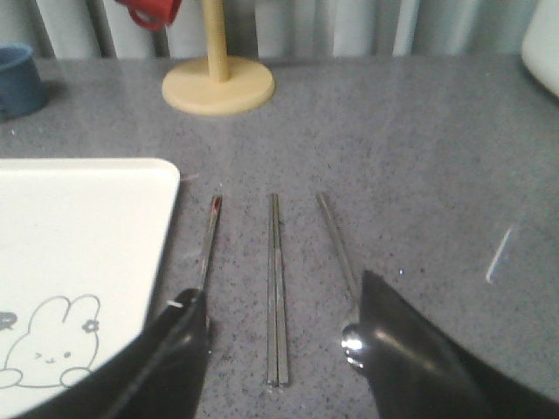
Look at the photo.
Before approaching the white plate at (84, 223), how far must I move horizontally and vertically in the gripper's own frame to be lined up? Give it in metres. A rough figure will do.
0.18 m to the left, 0.08 m down

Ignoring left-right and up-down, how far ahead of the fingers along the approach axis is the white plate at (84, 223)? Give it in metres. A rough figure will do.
About 0.25 m

